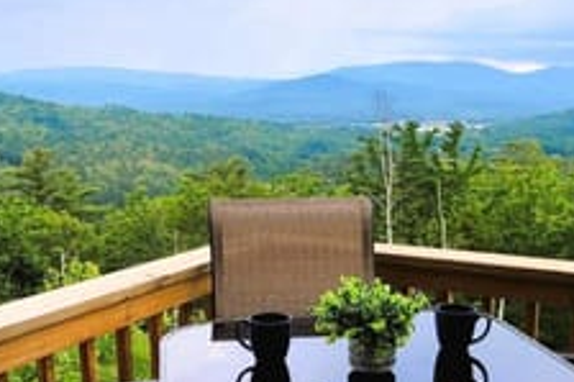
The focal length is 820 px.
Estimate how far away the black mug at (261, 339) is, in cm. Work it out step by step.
Opposite edges: (239, 337), (291, 337)
True span ≈ 12.0 cm
Span in pixels = 291 - 239 = 52 px
Distance = focal length × true span / span in pixels = 820 × 12.0 / 52 = 189.2 cm
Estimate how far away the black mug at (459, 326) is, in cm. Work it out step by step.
Opposite edges: (435, 325), (492, 325)
True span ≈ 13.8 cm
Span in pixels = 492 - 435 = 57 px
Distance = focal length × true span / span in pixels = 820 × 13.8 / 57 = 198.5 cm
